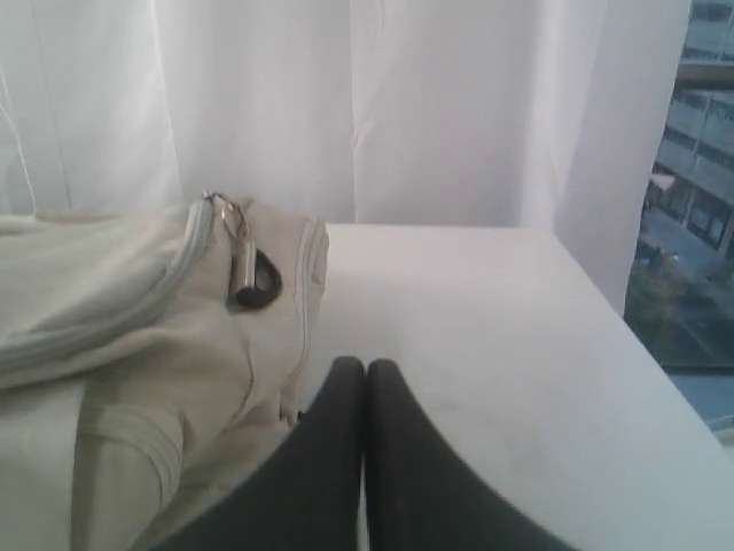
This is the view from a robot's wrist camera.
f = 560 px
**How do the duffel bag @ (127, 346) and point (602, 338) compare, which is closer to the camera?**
The duffel bag @ (127, 346)

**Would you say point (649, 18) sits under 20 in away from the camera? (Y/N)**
N

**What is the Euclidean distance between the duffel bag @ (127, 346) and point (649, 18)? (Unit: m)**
About 0.683 m

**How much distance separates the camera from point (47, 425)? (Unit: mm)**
About 235 mm

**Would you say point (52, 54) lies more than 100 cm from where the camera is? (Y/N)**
N

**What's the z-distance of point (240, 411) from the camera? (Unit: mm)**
About 299 mm

